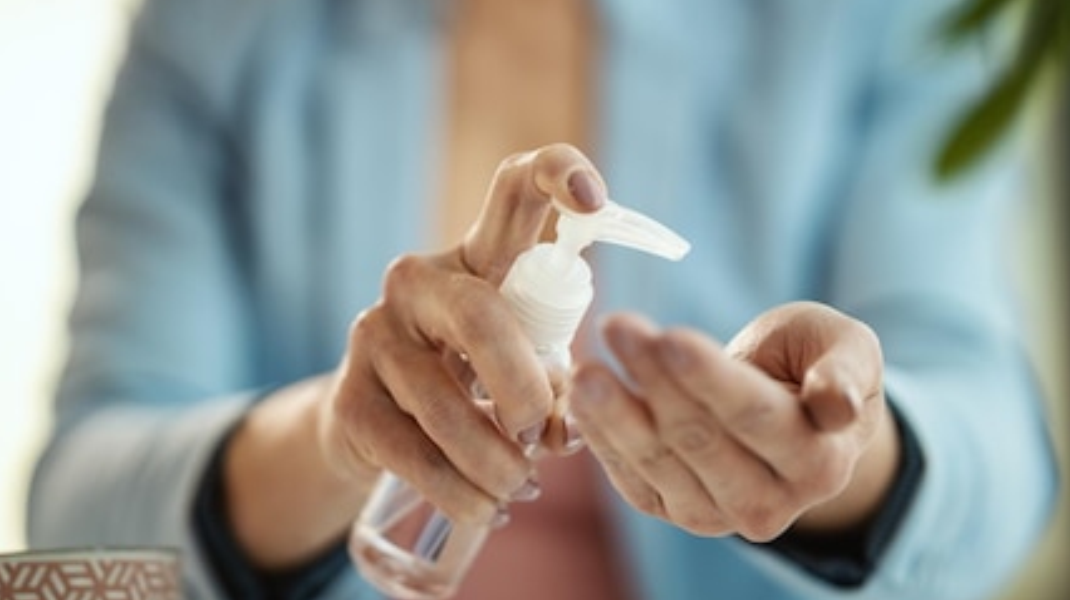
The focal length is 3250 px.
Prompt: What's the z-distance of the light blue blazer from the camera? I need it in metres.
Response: 1.71 m

